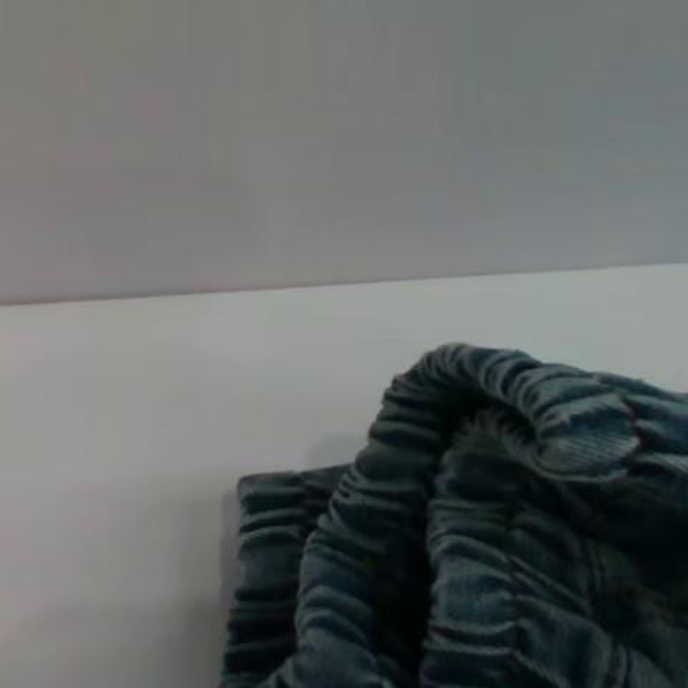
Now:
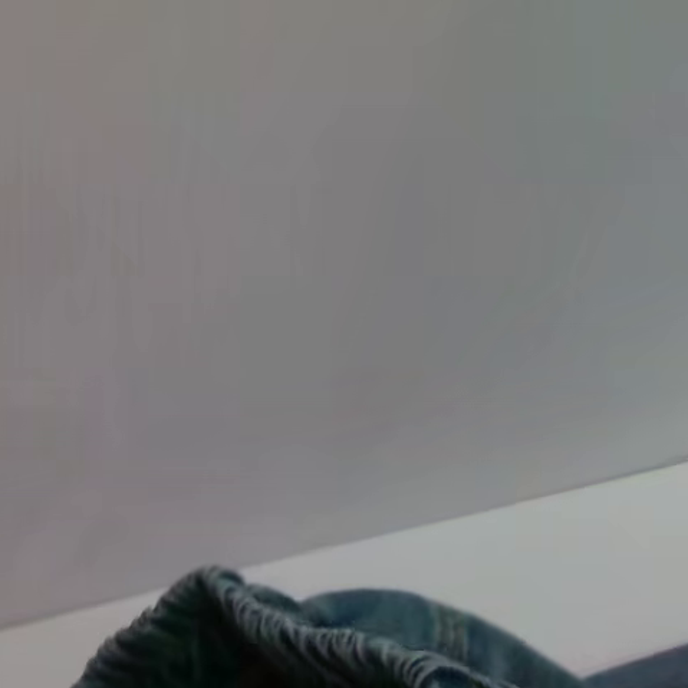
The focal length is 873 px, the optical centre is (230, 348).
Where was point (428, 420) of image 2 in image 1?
out of view
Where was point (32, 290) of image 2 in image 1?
out of view
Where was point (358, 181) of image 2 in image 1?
out of view
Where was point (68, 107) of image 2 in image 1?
out of view
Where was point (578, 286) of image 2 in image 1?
out of view
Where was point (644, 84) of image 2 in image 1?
out of view
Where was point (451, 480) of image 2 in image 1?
out of view
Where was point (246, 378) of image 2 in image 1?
out of view
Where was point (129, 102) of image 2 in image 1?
out of view
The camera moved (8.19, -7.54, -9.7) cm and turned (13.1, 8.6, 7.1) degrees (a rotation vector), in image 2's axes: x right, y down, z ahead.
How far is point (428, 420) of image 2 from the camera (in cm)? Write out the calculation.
Match in image 1: out of view, so can't triangulate
Depth by eye ≈ 47.6 cm
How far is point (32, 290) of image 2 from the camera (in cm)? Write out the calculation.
Match in image 1: out of view, so can't triangulate
Depth by eye ≈ 34.8 cm
